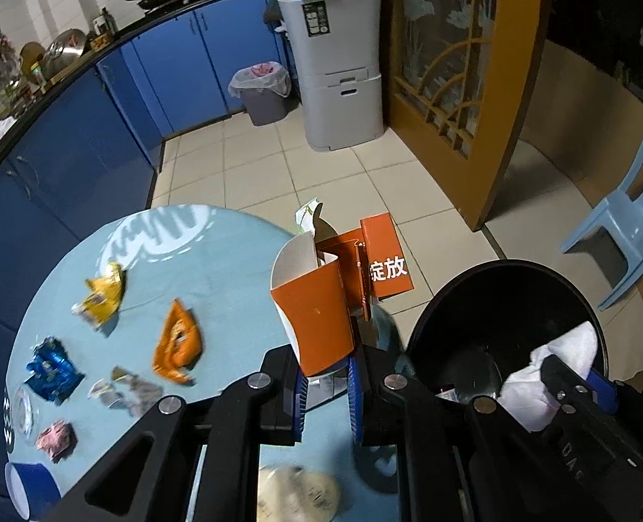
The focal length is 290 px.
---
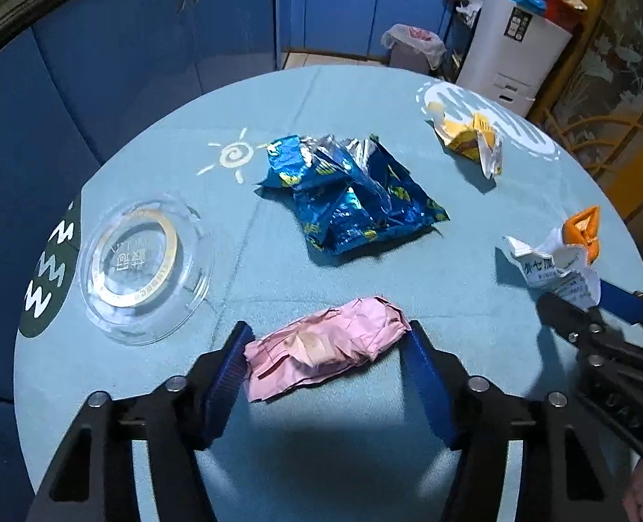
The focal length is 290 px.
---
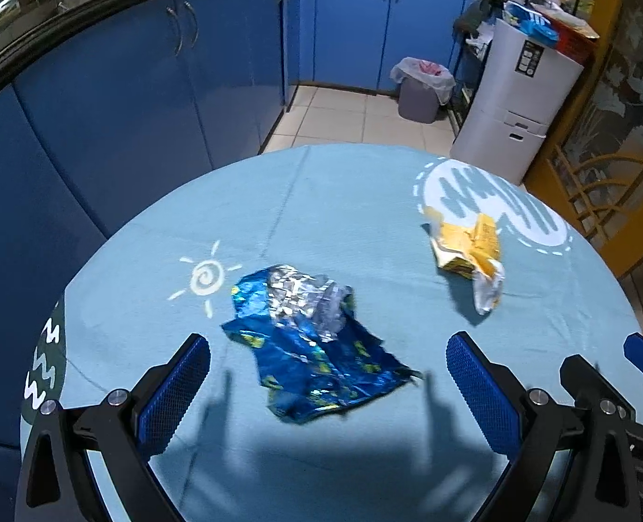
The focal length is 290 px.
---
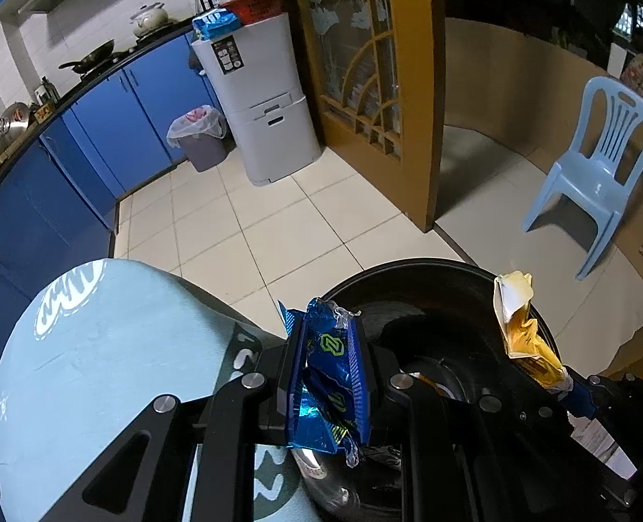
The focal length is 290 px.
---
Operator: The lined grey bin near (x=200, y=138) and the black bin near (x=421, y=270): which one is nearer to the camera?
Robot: That would be the black bin.
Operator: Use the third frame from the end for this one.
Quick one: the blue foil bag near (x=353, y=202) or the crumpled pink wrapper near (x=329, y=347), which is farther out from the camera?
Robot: I'd go with the blue foil bag.
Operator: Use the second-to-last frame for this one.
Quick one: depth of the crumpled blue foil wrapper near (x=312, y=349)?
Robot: Approximately 11 cm.
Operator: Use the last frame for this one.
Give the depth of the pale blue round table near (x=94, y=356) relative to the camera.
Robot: The depth is 19 cm.
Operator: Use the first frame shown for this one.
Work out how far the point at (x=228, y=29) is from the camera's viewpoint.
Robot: 109 cm.
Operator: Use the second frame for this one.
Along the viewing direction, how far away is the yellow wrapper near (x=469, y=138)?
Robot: Around 17 cm.
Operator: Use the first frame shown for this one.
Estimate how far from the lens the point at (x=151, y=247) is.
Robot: Roughly 27 cm from the viewpoint.
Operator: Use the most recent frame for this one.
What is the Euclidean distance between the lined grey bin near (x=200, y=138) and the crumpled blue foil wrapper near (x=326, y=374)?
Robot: Roughly 151 cm.
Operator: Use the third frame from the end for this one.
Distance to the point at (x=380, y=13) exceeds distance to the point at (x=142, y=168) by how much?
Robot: It's 92 cm deeper.
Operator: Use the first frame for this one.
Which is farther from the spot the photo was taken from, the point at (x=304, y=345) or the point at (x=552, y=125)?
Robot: That would be the point at (x=552, y=125).
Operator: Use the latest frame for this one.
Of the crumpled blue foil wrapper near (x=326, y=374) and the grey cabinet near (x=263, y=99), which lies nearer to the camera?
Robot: That's the crumpled blue foil wrapper.
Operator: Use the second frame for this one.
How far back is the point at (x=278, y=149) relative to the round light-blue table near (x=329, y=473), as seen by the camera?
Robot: The point at (x=278, y=149) is farther by 5 cm.
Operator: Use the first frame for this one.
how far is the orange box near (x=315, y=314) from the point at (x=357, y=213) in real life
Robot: Looks like 97 cm.
